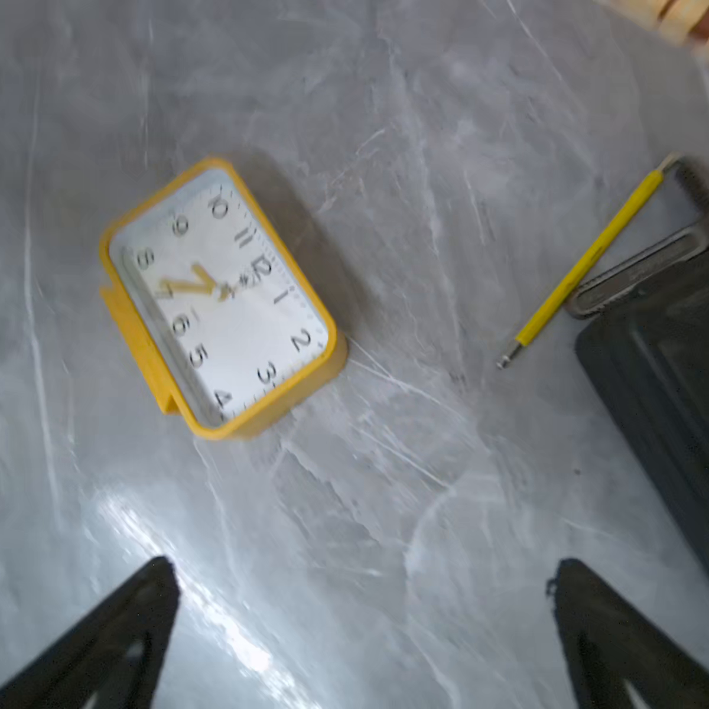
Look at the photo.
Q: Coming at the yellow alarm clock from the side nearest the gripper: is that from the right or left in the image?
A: right
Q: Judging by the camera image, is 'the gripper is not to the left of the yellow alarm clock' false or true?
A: true
